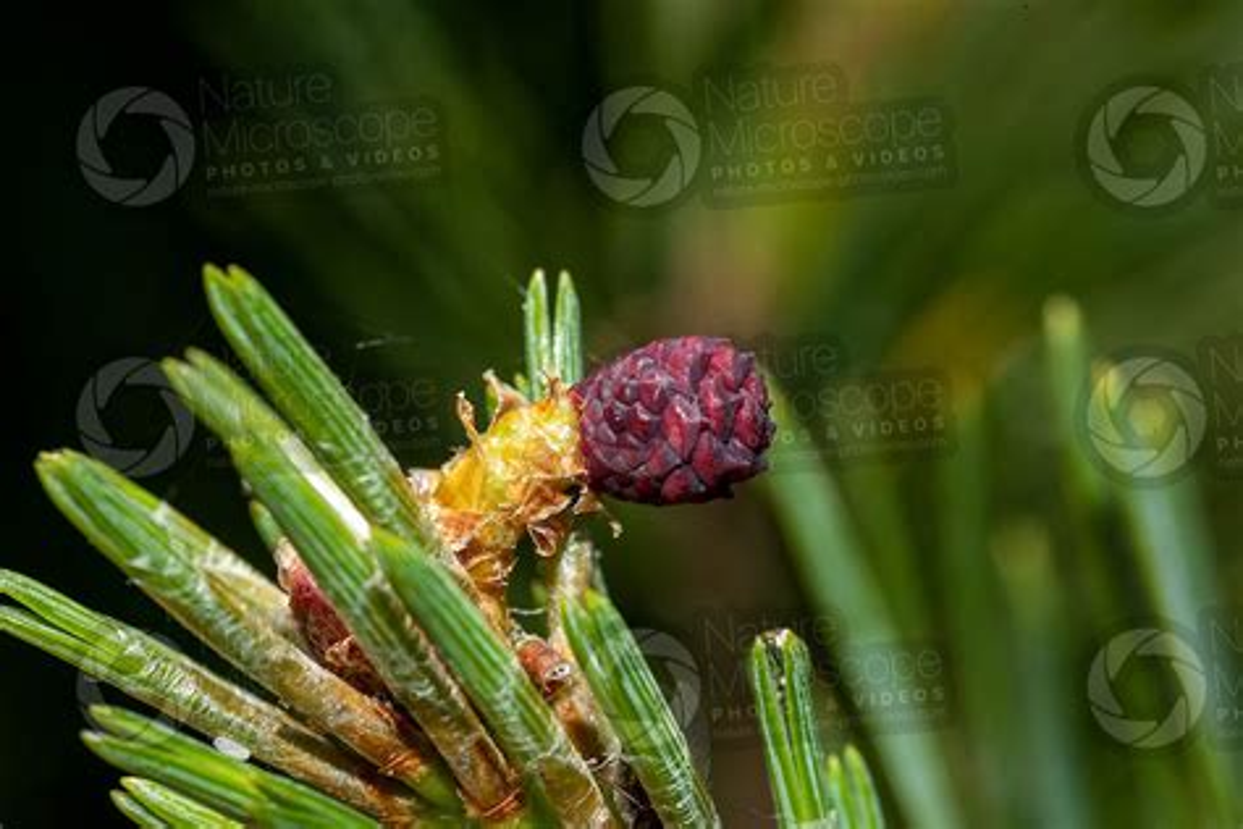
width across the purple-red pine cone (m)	0.009
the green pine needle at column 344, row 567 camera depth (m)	0.126
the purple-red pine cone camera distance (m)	0.142
